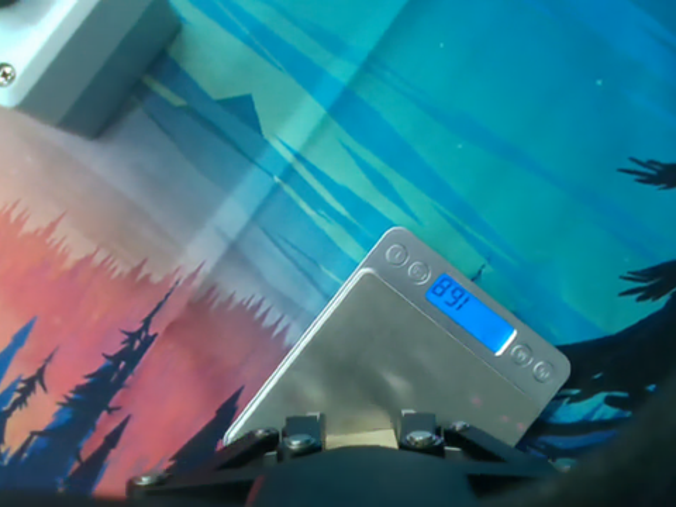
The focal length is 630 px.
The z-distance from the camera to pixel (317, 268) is 28.6 centimeters.
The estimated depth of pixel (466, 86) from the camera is 28.5 centimeters.
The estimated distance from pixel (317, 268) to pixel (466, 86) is 10.6 centimeters.
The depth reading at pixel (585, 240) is 28.5 centimeters.
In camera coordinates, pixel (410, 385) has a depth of 27.4 centimeters.
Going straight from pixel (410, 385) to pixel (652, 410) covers 11.3 centimeters.
